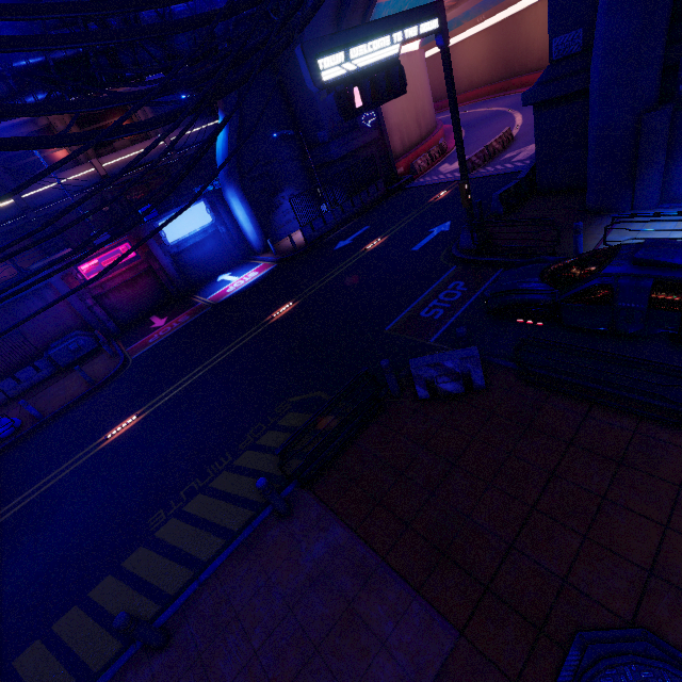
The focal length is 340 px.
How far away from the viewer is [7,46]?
2.94 m

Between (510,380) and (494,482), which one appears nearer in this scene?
(494,482)

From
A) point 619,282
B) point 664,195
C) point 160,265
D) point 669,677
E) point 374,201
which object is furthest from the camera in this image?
point 374,201

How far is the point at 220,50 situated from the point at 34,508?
21507mm

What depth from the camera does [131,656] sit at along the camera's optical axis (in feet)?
18.7

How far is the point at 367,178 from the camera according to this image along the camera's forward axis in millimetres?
24375

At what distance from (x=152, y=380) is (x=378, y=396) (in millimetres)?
10552

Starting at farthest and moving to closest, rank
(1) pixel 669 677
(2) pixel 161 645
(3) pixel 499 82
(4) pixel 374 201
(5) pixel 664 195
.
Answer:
(3) pixel 499 82, (4) pixel 374 201, (5) pixel 664 195, (2) pixel 161 645, (1) pixel 669 677

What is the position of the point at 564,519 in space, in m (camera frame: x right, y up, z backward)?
(3.31, -2.65, -5.05)

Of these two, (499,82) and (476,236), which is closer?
(476,236)

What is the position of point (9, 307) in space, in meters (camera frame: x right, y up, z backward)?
(-17.45, 1.76, -17.92)

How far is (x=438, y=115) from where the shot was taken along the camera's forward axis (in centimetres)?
5344

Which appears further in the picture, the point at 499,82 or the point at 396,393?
the point at 499,82

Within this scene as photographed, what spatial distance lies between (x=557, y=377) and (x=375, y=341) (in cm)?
523

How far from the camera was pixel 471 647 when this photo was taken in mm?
4324

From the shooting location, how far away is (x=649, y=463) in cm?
524

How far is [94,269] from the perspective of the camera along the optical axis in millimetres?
19469

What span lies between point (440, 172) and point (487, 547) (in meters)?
25.5

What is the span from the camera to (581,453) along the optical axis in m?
5.71

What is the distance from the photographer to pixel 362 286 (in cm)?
1430

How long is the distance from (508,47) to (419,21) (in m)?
49.3

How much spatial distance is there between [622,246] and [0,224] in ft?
99.7

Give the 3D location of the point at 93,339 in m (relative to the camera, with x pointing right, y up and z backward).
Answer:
(-13.94, 0.09, -19.19)
